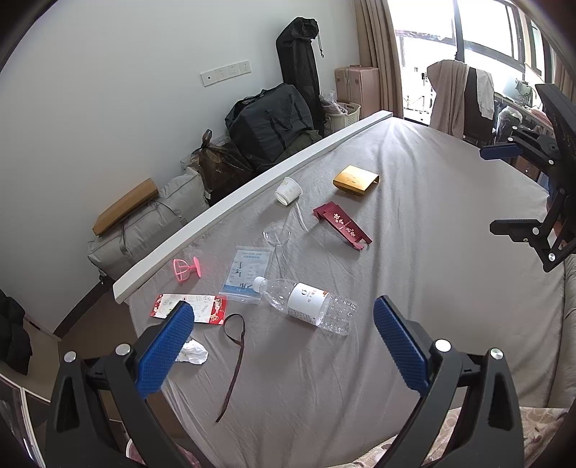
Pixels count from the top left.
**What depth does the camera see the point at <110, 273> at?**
829 mm

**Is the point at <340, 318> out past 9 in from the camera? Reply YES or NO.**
YES

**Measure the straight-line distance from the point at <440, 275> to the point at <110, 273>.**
1277 mm

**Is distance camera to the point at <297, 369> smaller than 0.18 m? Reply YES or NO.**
NO

